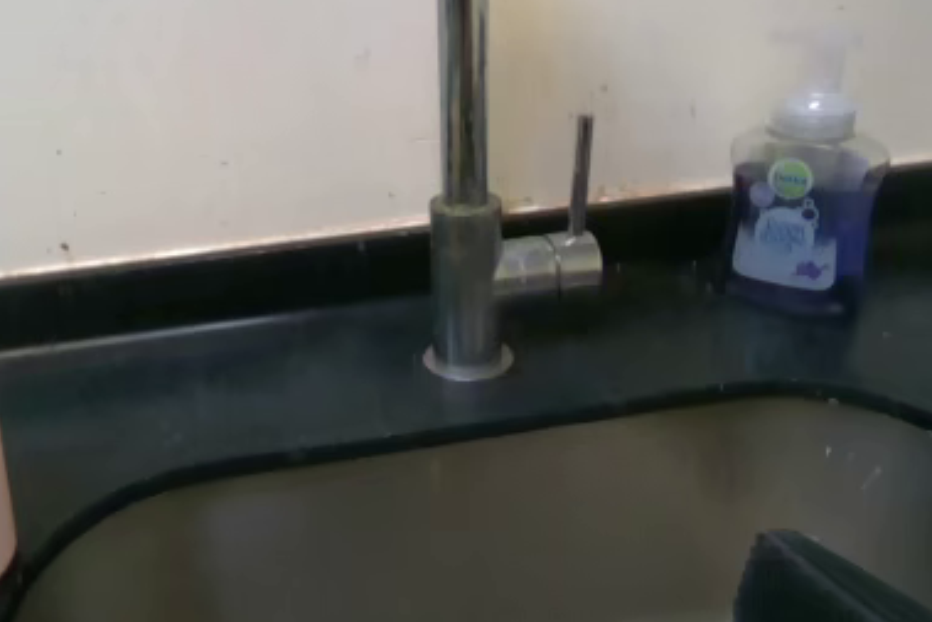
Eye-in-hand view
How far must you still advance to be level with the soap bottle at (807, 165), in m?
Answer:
~0.353 m
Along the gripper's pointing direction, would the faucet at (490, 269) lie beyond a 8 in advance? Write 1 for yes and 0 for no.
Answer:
1
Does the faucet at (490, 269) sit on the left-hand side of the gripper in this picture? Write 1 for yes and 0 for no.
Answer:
0
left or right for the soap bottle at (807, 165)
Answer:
Right
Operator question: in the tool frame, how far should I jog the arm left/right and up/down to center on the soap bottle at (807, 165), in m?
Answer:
Right: 0.247 m and down: 0.081 m
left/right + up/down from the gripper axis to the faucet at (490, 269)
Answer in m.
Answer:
Right: 0.067 m and down: 0.116 m
